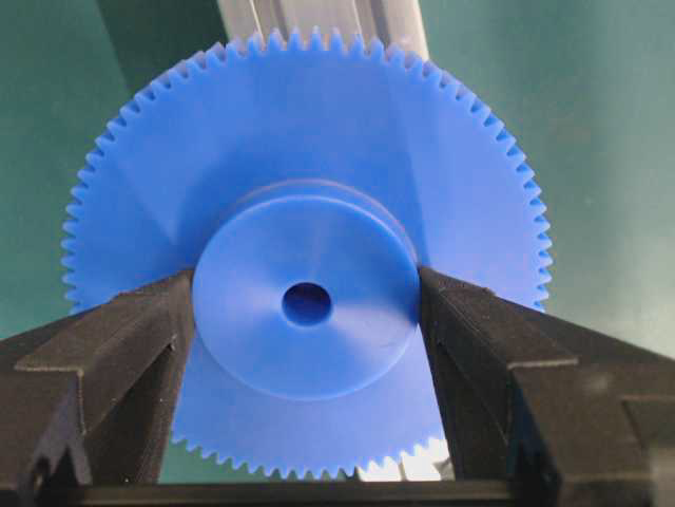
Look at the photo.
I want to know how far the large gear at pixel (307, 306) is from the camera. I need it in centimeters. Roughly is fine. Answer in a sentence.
From the lens, the large gear at pixel (307, 306) is about 17cm away.

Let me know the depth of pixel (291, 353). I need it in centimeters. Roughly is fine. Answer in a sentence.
From the viewpoint of this photo, pixel (291, 353) is 16cm away.

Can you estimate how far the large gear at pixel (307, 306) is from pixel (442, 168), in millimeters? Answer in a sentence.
The segment joining pixel (442, 168) and the large gear at pixel (307, 306) has a length of 48mm.

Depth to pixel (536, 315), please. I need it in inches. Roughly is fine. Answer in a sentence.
The range from the camera to pixel (536, 315) is 5in.

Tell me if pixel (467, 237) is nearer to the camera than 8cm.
no

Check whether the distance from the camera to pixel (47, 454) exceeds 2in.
yes

